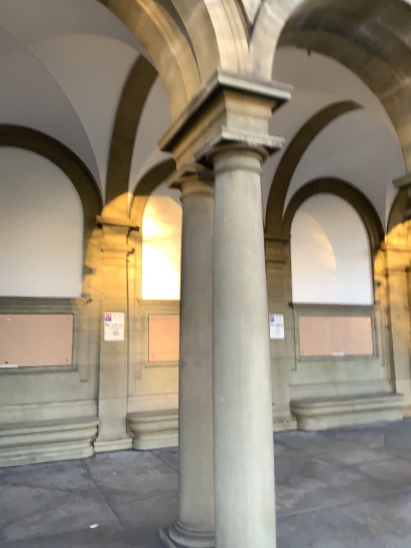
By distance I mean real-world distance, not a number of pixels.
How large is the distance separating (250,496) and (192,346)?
1186 mm

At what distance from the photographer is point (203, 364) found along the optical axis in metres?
3.58

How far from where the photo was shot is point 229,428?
3006 mm

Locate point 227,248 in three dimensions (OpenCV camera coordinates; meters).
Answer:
(0.16, -0.14, 3.16)

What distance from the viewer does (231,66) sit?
3.35 meters

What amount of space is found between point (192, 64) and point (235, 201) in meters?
1.39

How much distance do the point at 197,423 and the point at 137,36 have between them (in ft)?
11.4

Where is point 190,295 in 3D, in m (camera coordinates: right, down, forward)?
(-0.12, 0.23, 3.74)

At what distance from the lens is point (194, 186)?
3846 mm

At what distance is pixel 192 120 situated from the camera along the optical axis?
3.69m

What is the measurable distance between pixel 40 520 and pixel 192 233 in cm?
293

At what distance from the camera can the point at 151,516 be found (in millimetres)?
4164

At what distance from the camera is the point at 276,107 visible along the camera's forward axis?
133 inches

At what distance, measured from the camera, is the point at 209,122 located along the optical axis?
3398 millimetres

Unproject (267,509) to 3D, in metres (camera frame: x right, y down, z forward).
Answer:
(0.42, 1.60, 3.00)

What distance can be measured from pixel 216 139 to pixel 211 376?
1733 mm

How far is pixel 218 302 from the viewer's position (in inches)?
124

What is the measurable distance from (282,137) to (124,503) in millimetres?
3697
